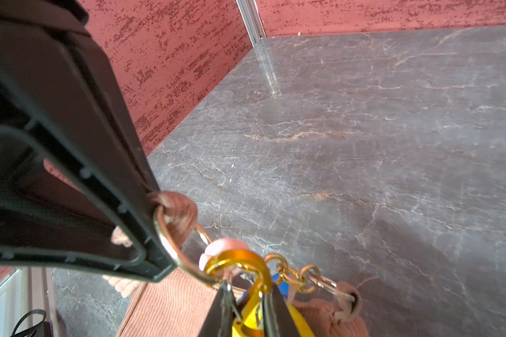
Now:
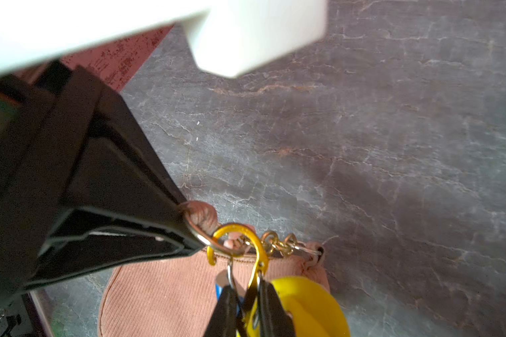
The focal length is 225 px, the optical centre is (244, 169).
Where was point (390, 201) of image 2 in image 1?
[451, 258]
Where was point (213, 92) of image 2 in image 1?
[249, 138]
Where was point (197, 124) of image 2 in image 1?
[232, 166]
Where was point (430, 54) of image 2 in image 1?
[480, 100]
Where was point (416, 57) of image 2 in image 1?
[463, 104]
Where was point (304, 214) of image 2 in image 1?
[344, 266]
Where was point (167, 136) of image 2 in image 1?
[202, 177]
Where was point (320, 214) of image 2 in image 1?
[363, 267]
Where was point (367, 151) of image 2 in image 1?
[416, 198]
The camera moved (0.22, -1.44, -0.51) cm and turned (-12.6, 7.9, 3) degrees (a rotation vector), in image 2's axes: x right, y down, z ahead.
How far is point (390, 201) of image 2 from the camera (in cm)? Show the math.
Match in image 1: (451, 258)
Lens distortion: small, but non-square pixels can throw off triangulation
Depth by eye: about 23.6 cm
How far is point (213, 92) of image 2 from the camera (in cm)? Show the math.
Match in image 1: (249, 138)
Lens distortion: small, but non-square pixels can throw off triangulation
Depth by eye: about 38.6 cm
